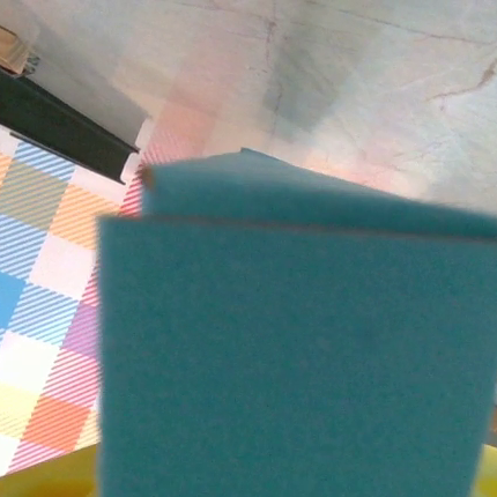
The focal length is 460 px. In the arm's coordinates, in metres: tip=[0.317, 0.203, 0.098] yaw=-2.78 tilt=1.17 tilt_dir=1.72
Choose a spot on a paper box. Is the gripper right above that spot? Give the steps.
Paper box: at (304, 381)
Where the gripper would land: (471, 57)
Error right in the picture ≈ -0.009 m
Error up in the picture ≈ 0.045 m (measured parallel to the ground, though from here the point appears below the landing spot)
Picture right, in the arm's axes = (cos(yaw), sin(yaw)) = (cos(-2.78), sin(-2.78)) = (-0.935, -0.354)
Picture up, in the arm's axes = (-sin(yaw), cos(yaw)) = (0.354, -0.935)
Move = error right · picture right + error up · picture up = -0.009 · (-0.935, -0.354) + 0.045 · (0.354, -0.935) = (0.024, -0.039) m
New position = tip + move = (0.317, 0.203) + (0.024, -0.039) = (0.341, 0.164) m
Distance to move = √(0.024² + (-0.039)²) = 0.046 m
Lined up (within 0.02 m)? 0.046 ≥ 0.02, so no
